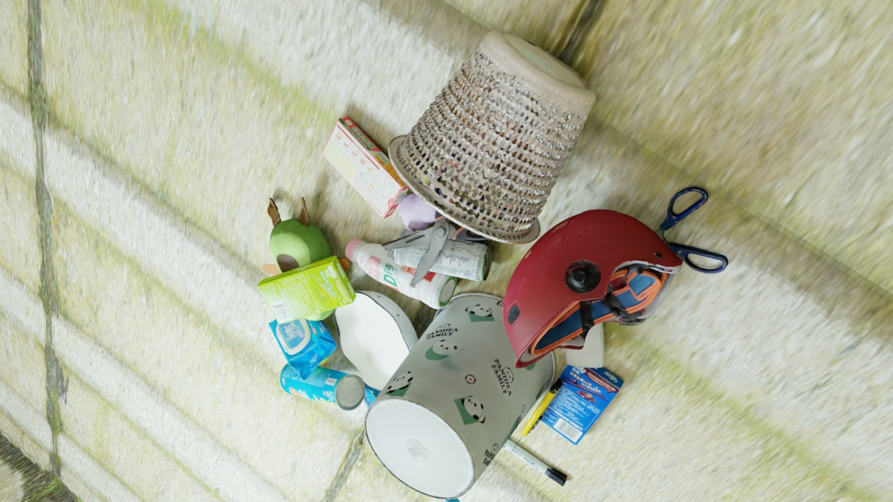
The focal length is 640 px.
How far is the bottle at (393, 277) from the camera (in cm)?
106.9
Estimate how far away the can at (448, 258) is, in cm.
99.8
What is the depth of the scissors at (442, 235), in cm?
95.3
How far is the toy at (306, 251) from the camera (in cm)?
115.9
